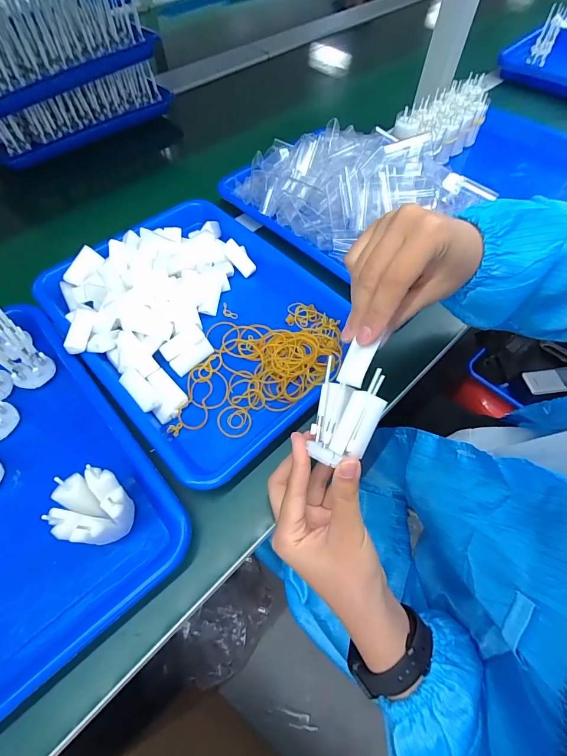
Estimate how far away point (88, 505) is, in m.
0.252
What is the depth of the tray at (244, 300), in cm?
39.3
